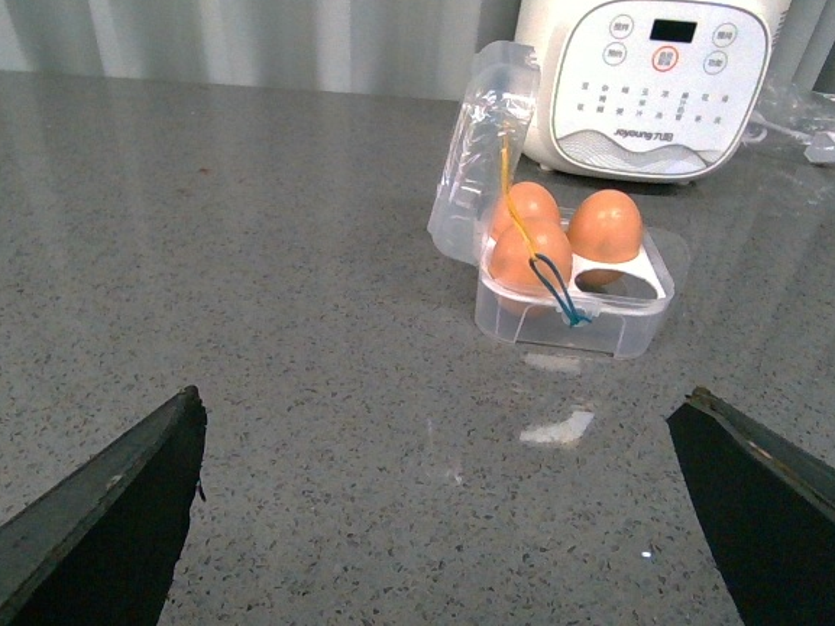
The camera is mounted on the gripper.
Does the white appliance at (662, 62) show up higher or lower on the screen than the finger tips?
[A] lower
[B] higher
B

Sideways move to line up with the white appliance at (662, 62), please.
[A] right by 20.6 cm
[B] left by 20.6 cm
A

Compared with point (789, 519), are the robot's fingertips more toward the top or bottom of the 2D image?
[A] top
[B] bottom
A

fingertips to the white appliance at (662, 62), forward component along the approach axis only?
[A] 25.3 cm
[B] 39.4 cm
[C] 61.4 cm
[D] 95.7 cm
B

